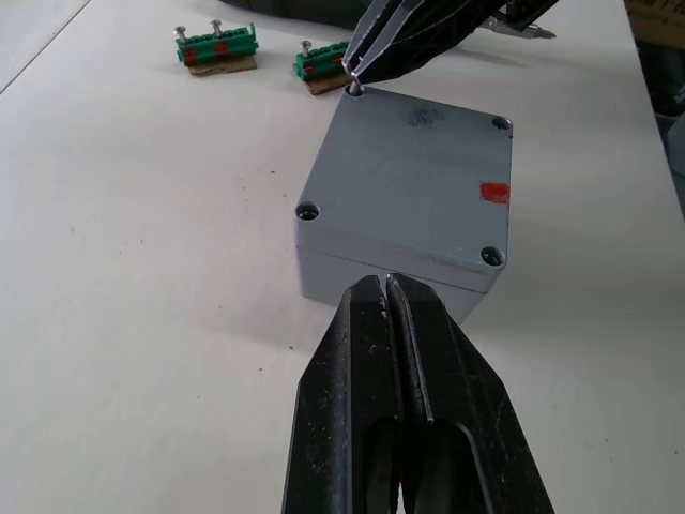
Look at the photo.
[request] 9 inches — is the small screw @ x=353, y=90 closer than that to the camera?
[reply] Yes
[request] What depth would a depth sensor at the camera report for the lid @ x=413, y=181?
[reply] 5.9 inches
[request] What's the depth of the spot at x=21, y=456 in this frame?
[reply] 5.7 inches
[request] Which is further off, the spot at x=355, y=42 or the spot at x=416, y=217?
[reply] The spot at x=355, y=42
